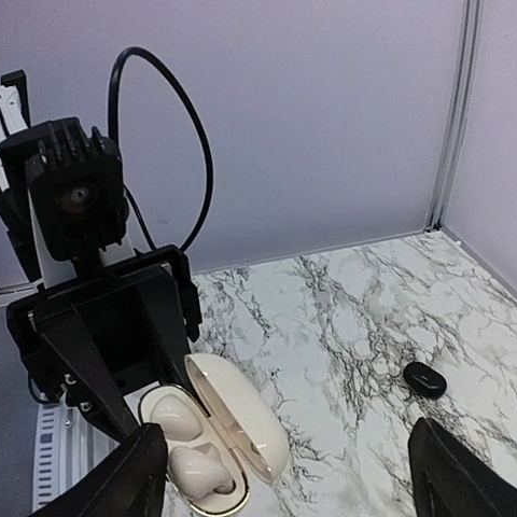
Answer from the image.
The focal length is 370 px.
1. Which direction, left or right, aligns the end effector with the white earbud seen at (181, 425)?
left
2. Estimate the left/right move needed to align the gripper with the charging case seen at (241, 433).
left: 1.5 centimetres
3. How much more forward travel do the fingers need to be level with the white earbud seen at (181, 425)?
about 1.4 centimetres
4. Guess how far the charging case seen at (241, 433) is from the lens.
about 10.9 centimetres
